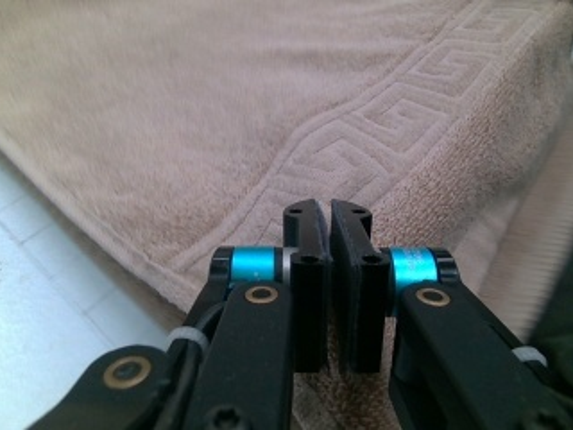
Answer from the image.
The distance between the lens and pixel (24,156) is 7.2 inches.
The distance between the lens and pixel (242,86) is 8.5 inches.
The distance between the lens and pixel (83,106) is 8.1 inches.
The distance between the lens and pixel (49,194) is 6.7 inches.
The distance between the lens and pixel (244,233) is 6.3 inches.
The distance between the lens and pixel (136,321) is 5.7 inches.
